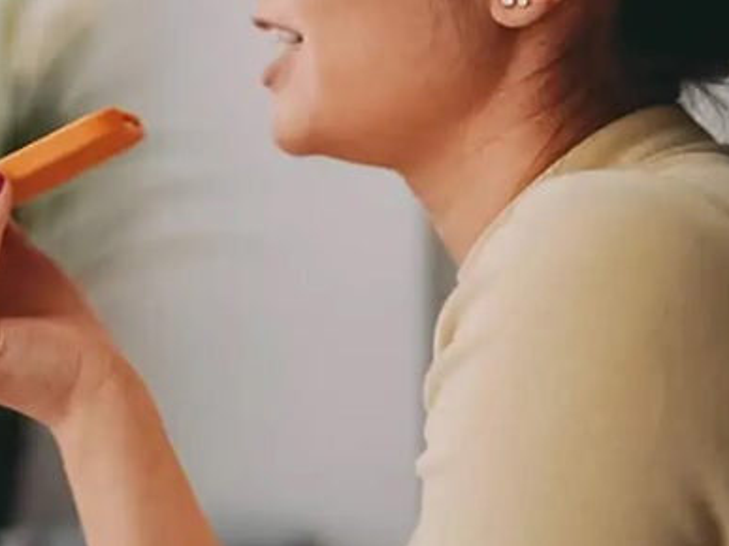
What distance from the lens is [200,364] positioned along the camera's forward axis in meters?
1.92

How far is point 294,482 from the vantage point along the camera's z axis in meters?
1.93

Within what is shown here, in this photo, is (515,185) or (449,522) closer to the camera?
(449,522)

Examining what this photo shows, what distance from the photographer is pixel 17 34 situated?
1.84 metres

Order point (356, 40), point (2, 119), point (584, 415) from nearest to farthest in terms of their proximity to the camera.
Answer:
point (584, 415) < point (356, 40) < point (2, 119)

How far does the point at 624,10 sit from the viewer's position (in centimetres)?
96

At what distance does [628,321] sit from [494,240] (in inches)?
3.5

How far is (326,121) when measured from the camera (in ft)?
3.21

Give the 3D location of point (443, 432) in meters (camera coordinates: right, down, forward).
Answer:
(0.03, 0.06, 0.81)

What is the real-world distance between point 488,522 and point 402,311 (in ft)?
3.78

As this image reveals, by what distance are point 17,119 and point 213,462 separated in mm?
361

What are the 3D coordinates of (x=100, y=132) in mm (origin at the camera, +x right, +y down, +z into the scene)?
(-117, -62, 946)

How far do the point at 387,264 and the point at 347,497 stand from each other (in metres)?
0.21

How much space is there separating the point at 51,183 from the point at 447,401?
257 millimetres

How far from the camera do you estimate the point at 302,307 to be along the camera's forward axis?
1917mm

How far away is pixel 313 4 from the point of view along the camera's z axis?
3.16 feet

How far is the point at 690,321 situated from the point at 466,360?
0.28 ft

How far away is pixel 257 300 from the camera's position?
75.4 inches

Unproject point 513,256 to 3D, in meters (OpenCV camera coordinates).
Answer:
(0.05, -0.01, 0.81)

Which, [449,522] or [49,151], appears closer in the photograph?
[449,522]

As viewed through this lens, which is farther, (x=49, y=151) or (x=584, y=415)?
(x=49, y=151)

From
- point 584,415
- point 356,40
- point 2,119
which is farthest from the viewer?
point 2,119

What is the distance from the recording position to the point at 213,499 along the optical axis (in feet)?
6.33
